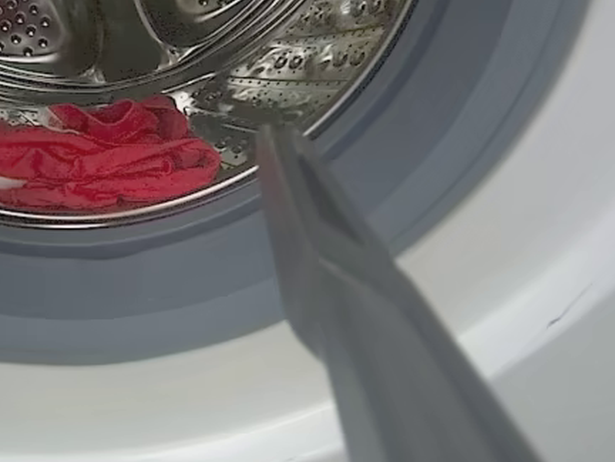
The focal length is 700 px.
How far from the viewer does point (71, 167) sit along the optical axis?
392 millimetres

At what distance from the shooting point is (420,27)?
308 millimetres

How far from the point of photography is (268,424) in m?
0.384

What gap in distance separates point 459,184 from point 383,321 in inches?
9.36

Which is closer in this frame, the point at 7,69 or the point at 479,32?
the point at 479,32

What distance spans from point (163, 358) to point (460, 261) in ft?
0.464

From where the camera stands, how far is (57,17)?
1.958 feet

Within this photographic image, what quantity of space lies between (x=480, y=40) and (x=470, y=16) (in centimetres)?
1.1

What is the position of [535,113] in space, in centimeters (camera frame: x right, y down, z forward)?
(8.6, -4.6, 29.6)

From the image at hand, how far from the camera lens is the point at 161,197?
0.397 metres

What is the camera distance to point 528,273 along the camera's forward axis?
35.4cm

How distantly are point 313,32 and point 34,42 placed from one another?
25.9 cm

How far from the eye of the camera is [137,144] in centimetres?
39.4

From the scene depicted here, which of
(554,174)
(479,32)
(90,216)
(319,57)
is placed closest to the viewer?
(479,32)

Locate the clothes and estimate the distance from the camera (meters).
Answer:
(66, 161), 0.394 meters

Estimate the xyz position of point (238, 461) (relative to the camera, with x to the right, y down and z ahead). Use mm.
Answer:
(-37, 116, 382)

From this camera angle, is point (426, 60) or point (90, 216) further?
point (90, 216)

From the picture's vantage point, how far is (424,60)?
0.306 metres
